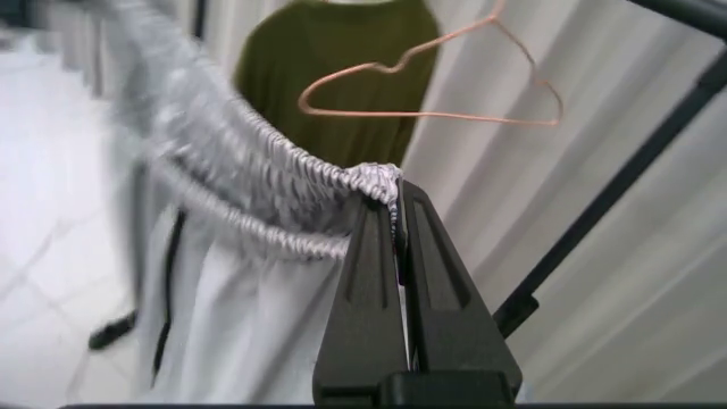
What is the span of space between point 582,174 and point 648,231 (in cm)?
22.4

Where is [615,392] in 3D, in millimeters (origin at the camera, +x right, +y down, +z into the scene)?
(794, 589, 1140)

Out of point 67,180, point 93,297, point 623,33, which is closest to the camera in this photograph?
point 623,33

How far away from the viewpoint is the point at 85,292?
3.379 ft

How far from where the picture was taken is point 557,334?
119.2 cm

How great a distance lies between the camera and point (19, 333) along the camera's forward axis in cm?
90.5

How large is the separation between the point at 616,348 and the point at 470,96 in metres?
0.857

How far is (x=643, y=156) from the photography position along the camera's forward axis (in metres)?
0.389

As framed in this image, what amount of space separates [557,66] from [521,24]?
0.135 metres

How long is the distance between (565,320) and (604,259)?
0.823 ft

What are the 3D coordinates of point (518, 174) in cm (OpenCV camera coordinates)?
(44.4, -8.3, 104.0)

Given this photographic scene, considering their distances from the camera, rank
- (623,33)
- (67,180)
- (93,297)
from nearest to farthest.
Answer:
(623,33) → (93,297) → (67,180)

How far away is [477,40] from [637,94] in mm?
397

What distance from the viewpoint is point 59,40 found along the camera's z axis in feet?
5.876

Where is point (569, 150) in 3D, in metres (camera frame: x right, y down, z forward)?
(0.540, -0.138, 0.952)

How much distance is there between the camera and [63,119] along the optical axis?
1565mm

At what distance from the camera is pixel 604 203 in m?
0.426

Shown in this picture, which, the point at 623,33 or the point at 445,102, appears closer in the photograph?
the point at 623,33

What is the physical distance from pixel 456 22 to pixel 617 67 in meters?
0.398

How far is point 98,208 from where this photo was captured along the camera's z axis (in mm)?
1272

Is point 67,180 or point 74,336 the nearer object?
point 74,336

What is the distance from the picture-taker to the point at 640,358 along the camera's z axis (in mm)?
1064
